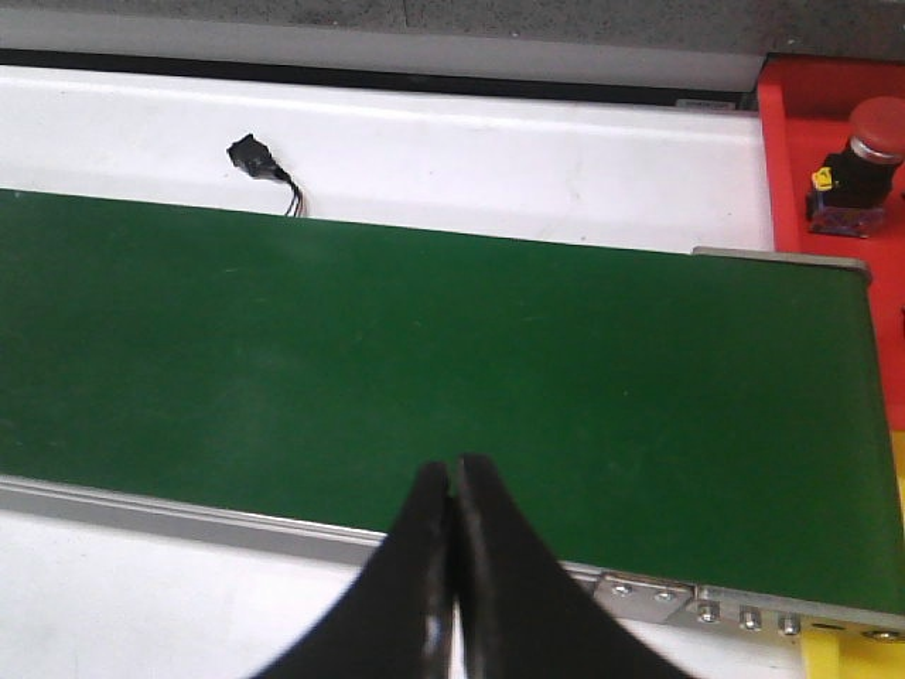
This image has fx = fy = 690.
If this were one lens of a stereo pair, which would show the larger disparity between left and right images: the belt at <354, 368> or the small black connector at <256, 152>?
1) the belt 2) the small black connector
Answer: 1
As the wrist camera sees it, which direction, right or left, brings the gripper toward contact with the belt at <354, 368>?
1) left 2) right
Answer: 1
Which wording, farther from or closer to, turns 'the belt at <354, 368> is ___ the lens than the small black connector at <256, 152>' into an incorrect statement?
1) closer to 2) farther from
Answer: 2
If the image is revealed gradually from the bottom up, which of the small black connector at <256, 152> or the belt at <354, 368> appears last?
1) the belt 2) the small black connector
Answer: 2
